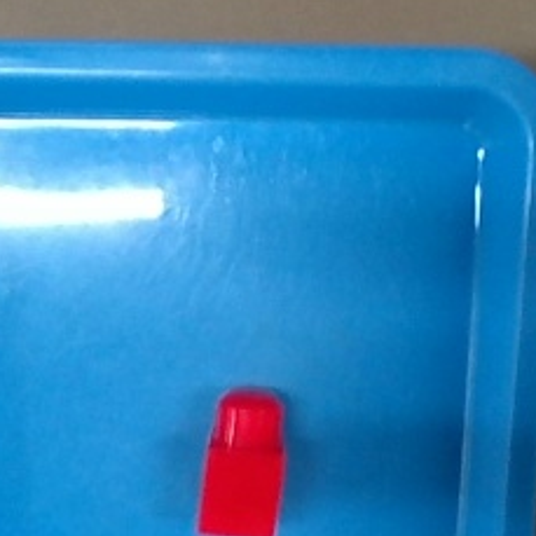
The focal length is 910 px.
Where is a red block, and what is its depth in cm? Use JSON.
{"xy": [246, 469], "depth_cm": 35.4}
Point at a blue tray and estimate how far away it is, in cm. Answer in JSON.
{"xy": [64, 340], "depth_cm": 37.8}
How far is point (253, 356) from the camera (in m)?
0.38
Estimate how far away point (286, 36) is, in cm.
35.5
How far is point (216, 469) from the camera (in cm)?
35.4
